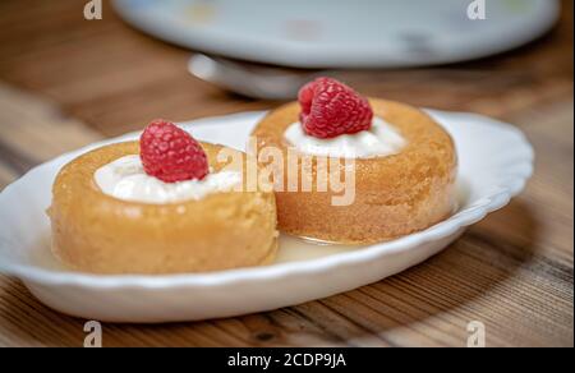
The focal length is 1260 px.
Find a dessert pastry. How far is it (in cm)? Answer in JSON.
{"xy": [159, 208], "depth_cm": 34.9}
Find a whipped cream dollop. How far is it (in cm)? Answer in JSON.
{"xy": [153, 188], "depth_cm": 35.8}
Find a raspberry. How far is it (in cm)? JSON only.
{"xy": [332, 109], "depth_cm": 39.1}
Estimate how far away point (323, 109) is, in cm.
39.2
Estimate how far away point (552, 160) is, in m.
0.474
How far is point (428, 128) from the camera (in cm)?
41.4
